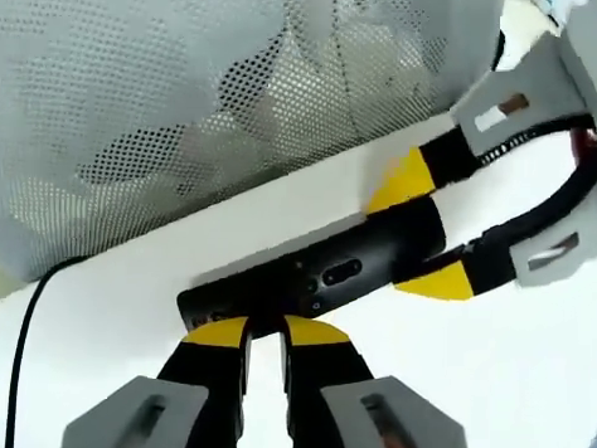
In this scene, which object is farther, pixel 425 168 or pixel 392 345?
pixel 392 345

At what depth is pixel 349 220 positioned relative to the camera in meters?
0.153

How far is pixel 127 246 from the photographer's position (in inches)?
5.64

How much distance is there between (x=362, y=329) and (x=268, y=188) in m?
0.100

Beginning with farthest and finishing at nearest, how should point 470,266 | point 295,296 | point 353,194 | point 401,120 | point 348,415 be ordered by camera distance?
1. point 401,120
2. point 353,194
3. point 295,296
4. point 470,266
5. point 348,415

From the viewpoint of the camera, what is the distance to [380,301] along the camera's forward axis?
0.487 ft

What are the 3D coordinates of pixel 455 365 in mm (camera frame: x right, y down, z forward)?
(113, 101, 144)

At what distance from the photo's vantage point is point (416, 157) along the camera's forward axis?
11.3 cm

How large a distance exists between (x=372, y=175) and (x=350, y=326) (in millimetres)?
91

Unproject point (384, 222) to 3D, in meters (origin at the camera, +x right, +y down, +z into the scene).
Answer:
(0.048, 0.000, 0.143)

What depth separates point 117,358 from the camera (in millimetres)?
133

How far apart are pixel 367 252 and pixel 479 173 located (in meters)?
0.114

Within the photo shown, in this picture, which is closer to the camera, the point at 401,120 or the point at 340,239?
the point at 340,239

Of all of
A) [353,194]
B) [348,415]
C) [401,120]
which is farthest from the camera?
[401,120]

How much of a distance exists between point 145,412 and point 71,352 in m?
0.170

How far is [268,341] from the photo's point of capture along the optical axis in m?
0.142

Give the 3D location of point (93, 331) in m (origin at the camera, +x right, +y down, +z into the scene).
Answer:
(-0.138, 0.081, 0.134)

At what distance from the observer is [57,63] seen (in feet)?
0.201

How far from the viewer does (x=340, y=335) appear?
9.6 centimetres

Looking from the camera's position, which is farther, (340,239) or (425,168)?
(340,239)

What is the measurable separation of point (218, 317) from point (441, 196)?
0.509 feet

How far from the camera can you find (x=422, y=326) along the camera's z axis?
14.7cm
